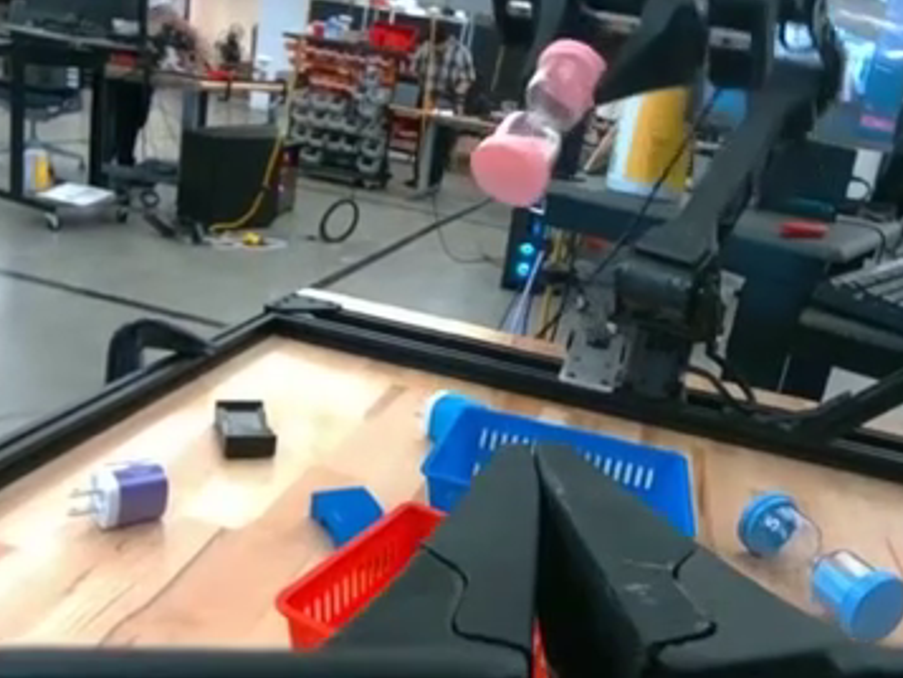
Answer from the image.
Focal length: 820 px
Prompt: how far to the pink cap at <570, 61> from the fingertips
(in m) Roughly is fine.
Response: 0.41 m

